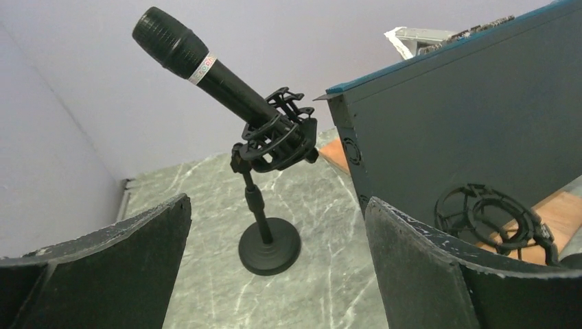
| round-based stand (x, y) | (270, 247) |
